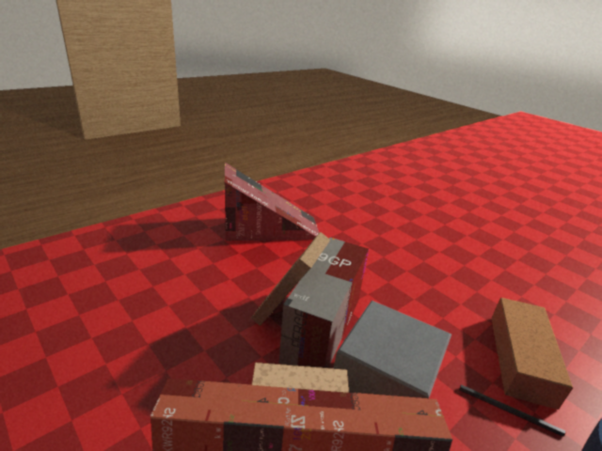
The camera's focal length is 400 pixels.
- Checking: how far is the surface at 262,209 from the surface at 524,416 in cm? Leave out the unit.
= 28.5
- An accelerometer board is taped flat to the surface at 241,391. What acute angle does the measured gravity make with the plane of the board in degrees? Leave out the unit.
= 79
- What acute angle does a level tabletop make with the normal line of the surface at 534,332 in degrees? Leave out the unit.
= 90
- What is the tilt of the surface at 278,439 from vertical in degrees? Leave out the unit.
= 11
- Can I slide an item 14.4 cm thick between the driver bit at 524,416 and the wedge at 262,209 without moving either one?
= Yes.
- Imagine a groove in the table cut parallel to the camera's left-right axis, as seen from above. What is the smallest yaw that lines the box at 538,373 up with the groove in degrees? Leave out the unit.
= 74
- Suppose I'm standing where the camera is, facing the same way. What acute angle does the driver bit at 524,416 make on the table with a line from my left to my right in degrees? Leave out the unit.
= 29
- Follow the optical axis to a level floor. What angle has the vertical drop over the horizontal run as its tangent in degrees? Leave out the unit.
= 31
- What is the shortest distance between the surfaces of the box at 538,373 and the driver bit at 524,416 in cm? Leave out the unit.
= 1.0
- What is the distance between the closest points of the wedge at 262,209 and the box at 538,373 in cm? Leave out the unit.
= 18.7
